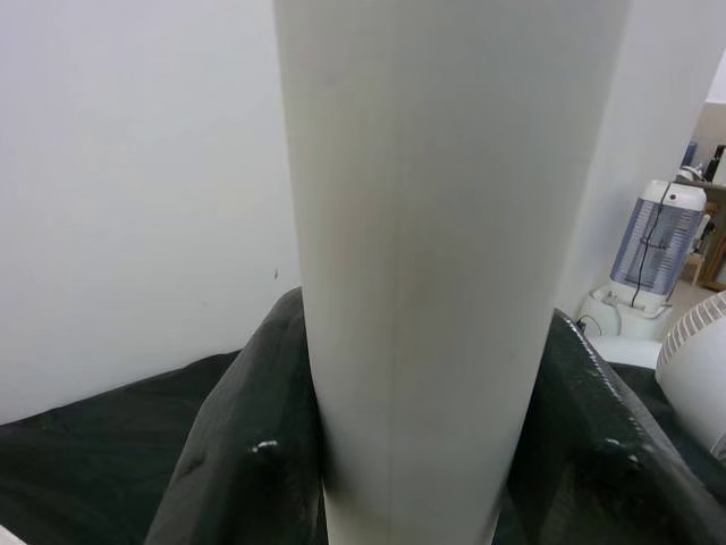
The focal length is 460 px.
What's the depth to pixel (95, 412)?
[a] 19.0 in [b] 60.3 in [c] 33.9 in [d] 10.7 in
a
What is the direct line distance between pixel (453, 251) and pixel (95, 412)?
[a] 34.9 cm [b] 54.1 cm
b
